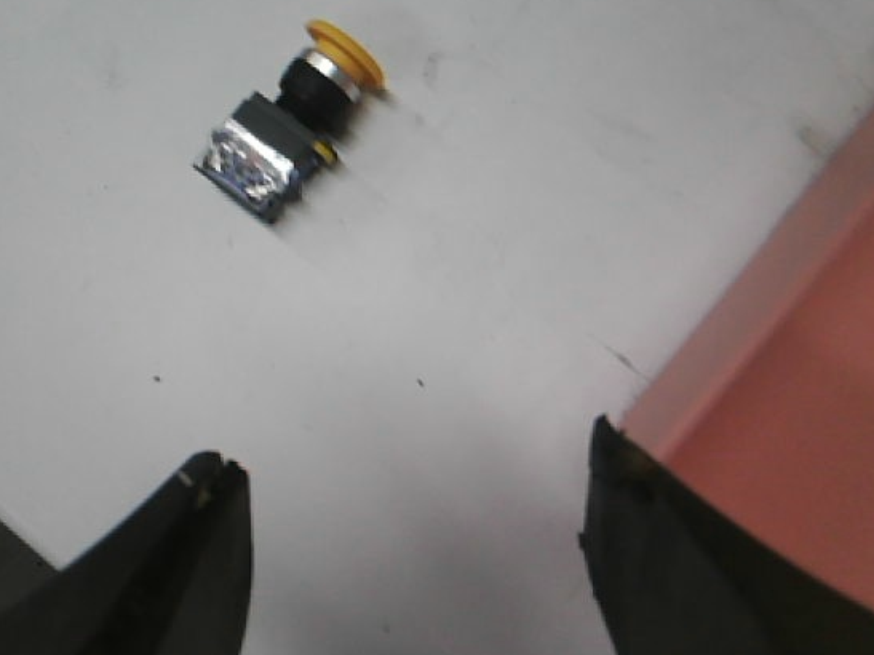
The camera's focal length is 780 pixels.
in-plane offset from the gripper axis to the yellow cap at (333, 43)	3 cm to the left, then 5 cm up
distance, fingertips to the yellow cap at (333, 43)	23 cm
